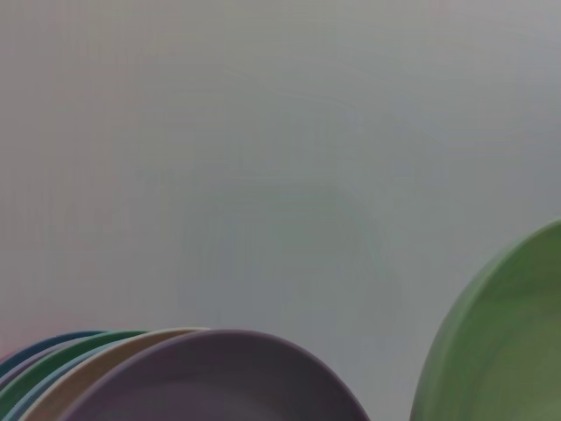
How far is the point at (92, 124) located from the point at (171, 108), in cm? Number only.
6.6
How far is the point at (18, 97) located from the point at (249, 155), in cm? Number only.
18.6
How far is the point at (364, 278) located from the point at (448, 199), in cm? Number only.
12.6
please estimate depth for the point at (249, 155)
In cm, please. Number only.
47.2
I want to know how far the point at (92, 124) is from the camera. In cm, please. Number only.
42.4
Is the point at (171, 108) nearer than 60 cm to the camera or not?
Yes
